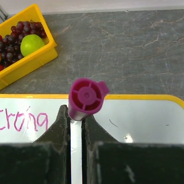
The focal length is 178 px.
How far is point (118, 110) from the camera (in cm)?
19.8
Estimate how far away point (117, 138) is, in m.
0.20
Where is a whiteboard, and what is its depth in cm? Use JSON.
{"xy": [148, 121], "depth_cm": 18.9}
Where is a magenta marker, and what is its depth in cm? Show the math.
Position in the image: (86, 99)
Edges: (68, 97), (103, 103)
Apparent size = sqrt((103 - 68)^2 + (103 - 97)^2) = 36 px
Real size ≈ 1.5 cm
Depth = focal length * real size / apparent size = 178 * 1.5 / 36 = 7.4 cm
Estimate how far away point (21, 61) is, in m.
0.47
